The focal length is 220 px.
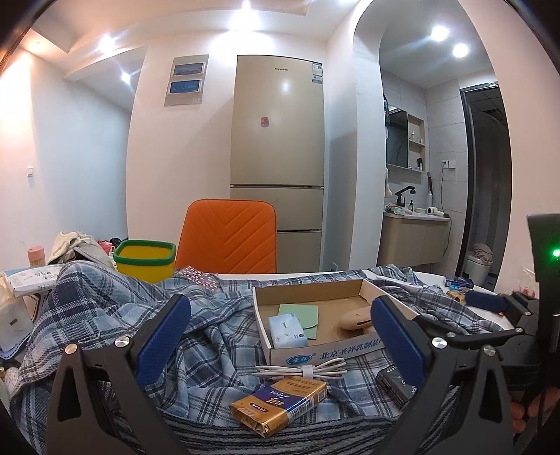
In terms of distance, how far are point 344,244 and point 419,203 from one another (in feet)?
3.770

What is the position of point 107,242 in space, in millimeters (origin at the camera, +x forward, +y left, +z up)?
(2127, 2215, -117)

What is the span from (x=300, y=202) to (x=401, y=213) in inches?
31.02

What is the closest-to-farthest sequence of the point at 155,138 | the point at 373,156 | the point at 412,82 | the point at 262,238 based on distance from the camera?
the point at 262,238 → the point at 373,156 → the point at 155,138 → the point at 412,82

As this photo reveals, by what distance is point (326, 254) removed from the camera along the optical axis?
179.5 centimetres

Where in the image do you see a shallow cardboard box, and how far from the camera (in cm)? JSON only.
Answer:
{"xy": [326, 350], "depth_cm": 23.2}

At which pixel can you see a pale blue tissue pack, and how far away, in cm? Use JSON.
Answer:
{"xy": [287, 331], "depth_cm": 26.8}

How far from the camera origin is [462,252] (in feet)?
4.884

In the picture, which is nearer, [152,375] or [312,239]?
[152,375]

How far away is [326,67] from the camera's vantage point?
1491mm

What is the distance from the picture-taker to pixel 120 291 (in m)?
0.162

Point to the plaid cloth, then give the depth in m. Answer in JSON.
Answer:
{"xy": [116, 301], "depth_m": 0.151}

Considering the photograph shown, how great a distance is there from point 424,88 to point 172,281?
9.511ft

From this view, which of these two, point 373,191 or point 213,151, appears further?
point 213,151

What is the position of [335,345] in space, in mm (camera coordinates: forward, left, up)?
(233, -69, -138)

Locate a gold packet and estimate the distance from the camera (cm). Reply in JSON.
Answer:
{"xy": [280, 403], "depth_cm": 15.2}

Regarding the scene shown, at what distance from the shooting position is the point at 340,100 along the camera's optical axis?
1397 mm

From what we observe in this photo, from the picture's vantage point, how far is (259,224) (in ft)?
2.348

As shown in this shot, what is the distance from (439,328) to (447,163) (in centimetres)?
229.1

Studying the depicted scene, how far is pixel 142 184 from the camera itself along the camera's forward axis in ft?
4.752

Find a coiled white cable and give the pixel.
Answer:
(301, 371)

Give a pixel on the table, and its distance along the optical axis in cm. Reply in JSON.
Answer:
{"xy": [280, 277], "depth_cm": 54.9}

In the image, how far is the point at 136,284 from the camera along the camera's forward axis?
0.738 ft
